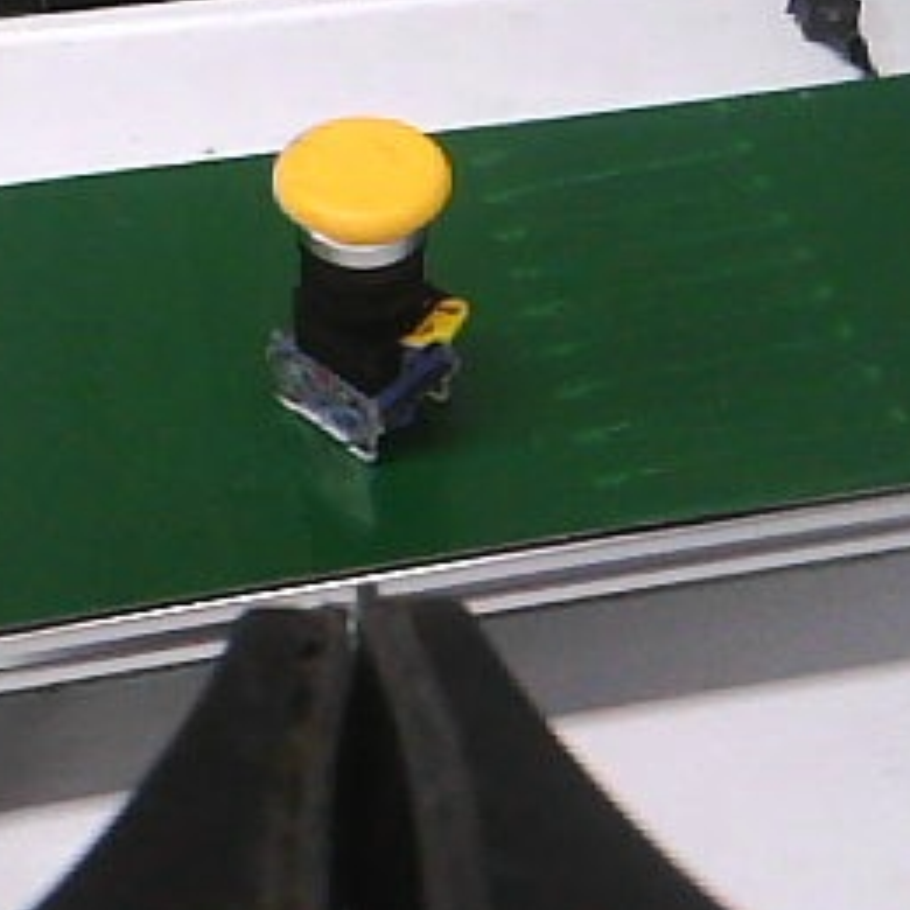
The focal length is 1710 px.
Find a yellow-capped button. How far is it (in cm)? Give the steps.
Location: (358, 180)
Opposite edges: (274, 180), (449, 180)
Apparent span = 449 - 274 = 175 px
Actual span ~ 3.6 cm
Depth = focal length * actual span / apparent span = 1710 * 3.6 / 175 = 35.2 cm
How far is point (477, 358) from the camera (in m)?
0.424
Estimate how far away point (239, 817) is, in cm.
8.7
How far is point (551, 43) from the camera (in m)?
0.634
